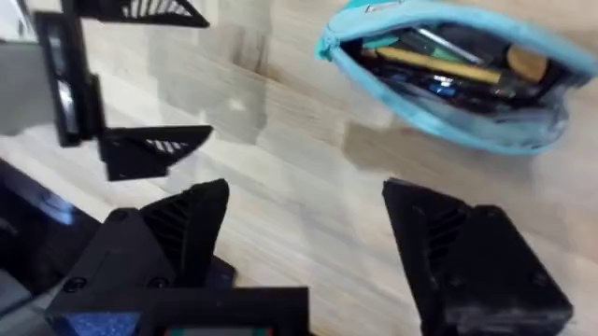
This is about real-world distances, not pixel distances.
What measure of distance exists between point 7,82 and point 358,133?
0.315 metres

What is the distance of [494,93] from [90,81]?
1.126 ft

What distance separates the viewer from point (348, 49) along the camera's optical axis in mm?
346

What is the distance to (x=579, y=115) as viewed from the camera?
0.314 meters

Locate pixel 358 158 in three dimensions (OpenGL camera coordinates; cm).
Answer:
(6.6, 0.6, -40.7)

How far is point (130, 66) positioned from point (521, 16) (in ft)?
1.652

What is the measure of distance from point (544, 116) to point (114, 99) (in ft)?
1.858

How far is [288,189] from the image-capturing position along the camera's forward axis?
455 millimetres

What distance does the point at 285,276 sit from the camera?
491mm

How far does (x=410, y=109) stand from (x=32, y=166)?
28.77 inches

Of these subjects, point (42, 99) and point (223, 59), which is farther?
point (223, 59)

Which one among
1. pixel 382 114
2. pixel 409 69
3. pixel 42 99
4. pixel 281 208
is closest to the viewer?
pixel 42 99

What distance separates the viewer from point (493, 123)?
0.920 ft

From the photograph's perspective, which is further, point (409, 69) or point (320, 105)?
point (320, 105)

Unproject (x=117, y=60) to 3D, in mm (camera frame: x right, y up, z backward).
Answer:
(-284, 158, -521)

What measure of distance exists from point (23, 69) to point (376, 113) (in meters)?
0.315

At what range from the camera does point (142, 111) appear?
0.525m

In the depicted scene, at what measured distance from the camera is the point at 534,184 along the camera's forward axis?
34.1 cm

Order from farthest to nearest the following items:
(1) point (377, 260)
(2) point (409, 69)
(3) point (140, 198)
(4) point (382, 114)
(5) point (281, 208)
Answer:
(3) point (140, 198), (5) point (281, 208), (1) point (377, 260), (4) point (382, 114), (2) point (409, 69)

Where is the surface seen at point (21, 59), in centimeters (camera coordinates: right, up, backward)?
(-19.4, 7.2, -23.5)

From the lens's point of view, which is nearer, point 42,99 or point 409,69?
point 42,99

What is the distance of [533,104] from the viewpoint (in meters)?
0.300

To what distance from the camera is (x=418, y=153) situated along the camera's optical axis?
1.243ft
